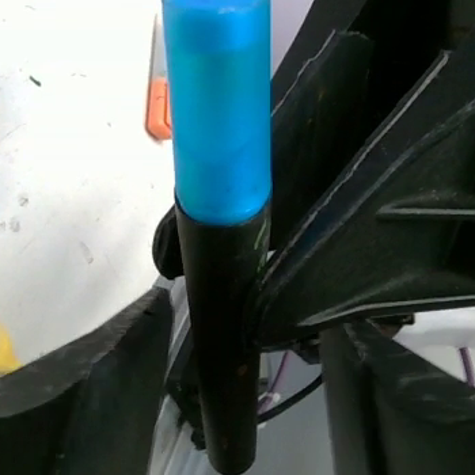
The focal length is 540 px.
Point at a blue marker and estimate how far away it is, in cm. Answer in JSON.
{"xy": [216, 19], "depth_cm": 6.9}
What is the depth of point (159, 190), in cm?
40.2
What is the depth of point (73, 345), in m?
0.100
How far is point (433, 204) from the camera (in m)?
0.121
